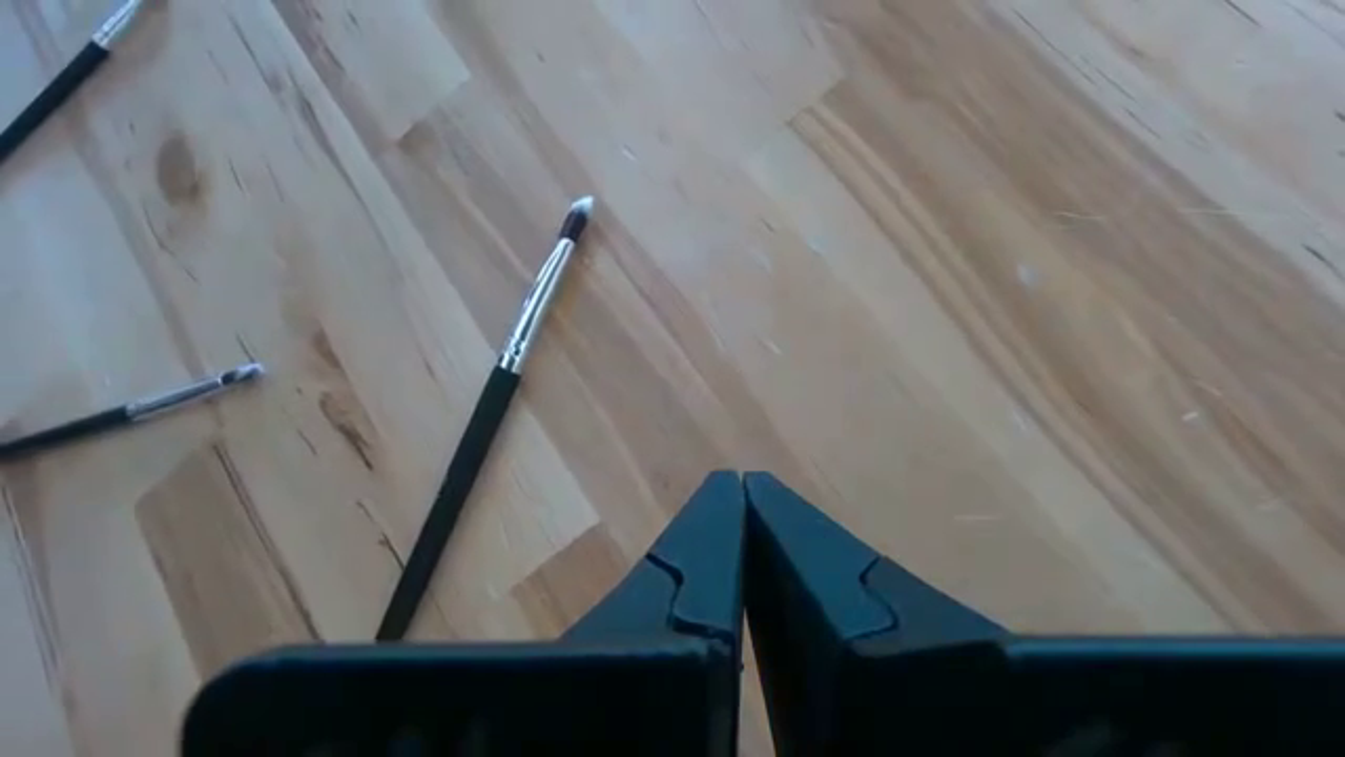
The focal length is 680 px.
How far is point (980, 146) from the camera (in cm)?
17.1
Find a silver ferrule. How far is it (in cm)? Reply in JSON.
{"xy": [553, 270], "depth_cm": 19.2}
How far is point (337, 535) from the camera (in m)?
0.198
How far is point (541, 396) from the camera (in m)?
0.190
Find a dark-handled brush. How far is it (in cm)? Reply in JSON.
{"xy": [488, 417], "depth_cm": 18.9}
